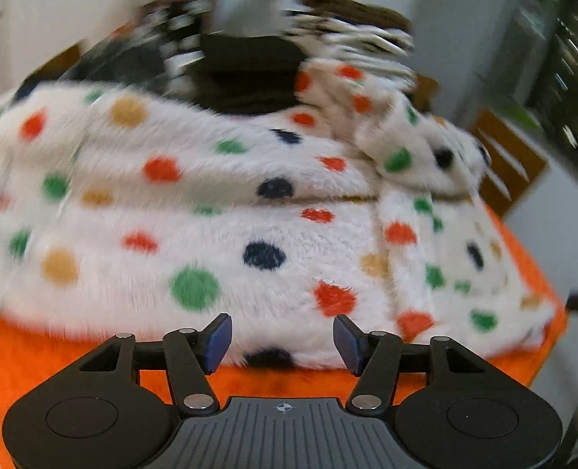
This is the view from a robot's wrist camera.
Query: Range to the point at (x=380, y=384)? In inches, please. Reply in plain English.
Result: The point at (x=380, y=384) is at a depth of 2.5 inches.
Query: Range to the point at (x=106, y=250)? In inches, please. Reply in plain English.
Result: The point at (x=106, y=250) is at a depth of 7.7 inches.
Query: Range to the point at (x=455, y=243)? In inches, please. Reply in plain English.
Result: The point at (x=455, y=243) is at a depth of 12.8 inches.
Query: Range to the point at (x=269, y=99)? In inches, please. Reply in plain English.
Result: The point at (x=269, y=99) is at a depth of 19.1 inches.
